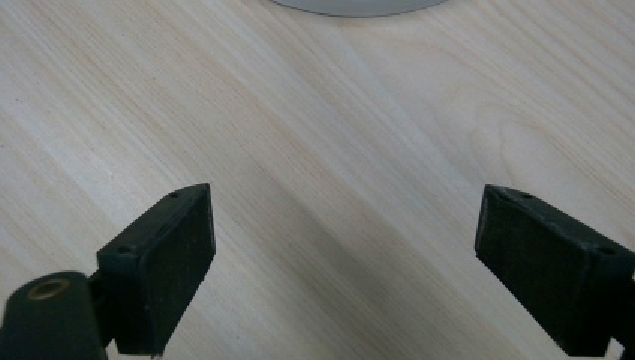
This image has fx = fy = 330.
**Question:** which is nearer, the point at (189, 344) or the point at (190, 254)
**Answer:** The point at (190, 254).

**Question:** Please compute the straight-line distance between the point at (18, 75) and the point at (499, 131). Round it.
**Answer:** Around 8 inches.

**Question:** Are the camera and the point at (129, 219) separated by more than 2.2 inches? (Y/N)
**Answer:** Y.

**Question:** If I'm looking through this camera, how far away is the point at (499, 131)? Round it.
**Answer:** Around 6 inches.

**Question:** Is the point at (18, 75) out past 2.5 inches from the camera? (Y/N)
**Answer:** Y.

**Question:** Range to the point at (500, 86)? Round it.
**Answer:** Around 6 inches.

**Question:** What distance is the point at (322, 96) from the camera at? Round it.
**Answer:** Around 6 inches.

